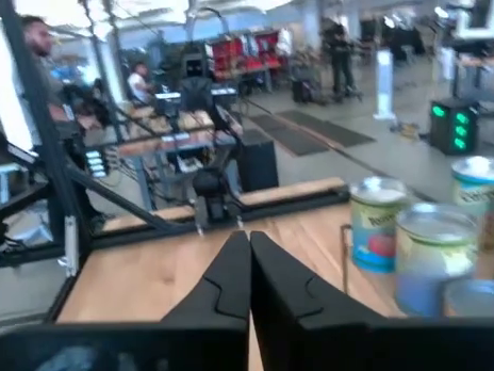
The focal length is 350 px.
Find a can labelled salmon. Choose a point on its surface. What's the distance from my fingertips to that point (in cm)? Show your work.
Where the fingertips would meet: at (251, 250), depth: about 10.9 cm
Can labelled salmon: at (379, 193), depth: about 40.2 cm
Ahead = object depth - fingertip depth = 40.2 - 10.9 = 29.3 cm
Right of the fingertips: about 17.7 cm
Down from the fingertips: about -1.6 cm
Total distance = sqrt(ahead^2 + right^2 + down^2) = sqrt(29.3^2 + 17.7^2 + (-1.6)^2) = 34.3 cm
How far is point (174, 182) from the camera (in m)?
3.218
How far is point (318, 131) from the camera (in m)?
4.549
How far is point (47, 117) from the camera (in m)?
0.799
